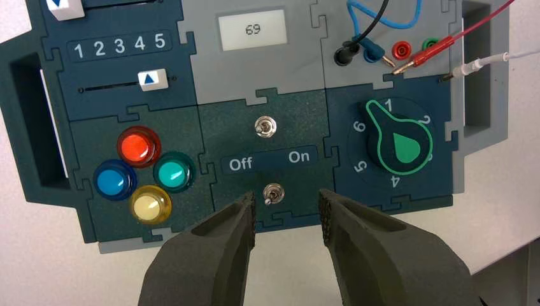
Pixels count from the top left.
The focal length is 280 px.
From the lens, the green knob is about 8.0 inches away.
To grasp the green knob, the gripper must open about 1.9 inches.
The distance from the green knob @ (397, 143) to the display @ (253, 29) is 5.4 inches.
